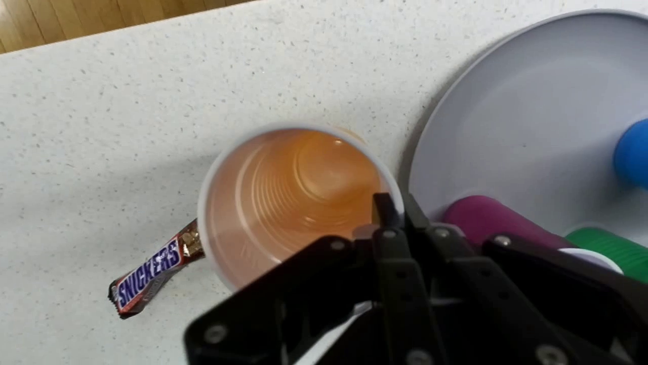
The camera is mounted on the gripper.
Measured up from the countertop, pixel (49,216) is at 0.000 metres.
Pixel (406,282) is 0.221 metres above the countertop.
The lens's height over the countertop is 0.297 metres.
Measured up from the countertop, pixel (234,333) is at 0.229 metres.
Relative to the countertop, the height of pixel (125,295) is 0.026 metres.
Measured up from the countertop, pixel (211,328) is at 0.227 metres.
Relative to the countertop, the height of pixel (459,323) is 0.227 metres.
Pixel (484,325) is 0.232 metres above the countertop.
